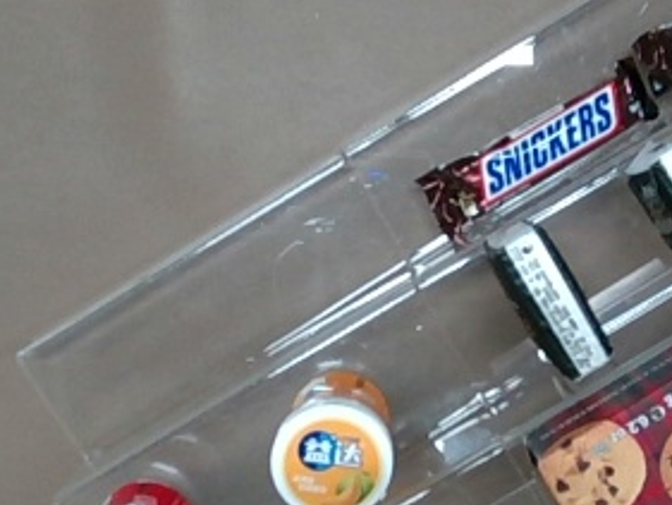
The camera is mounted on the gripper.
Q1. What's the camera depth reading for point x=257, y=89? Use cm.
A1. 58.2 cm

Q2. Looking at this photo, what's the depth of point x=362, y=496? Use cm.
A2. 41.5 cm

Q3. What's the camera depth reading for point x=532, y=367? Use cm.
A3. 57.2 cm

Q4. Let me know the depth of point x=161, y=427. Use cm.
A4. 59.1 cm

Q5. Between point x=532, y=367 and point x=197, y=494, how far is it? Use cm.
A5. 22.0 cm

Q6. Depth estimate for point x=37, y=65, please. Use cm.
A6. 58.9 cm

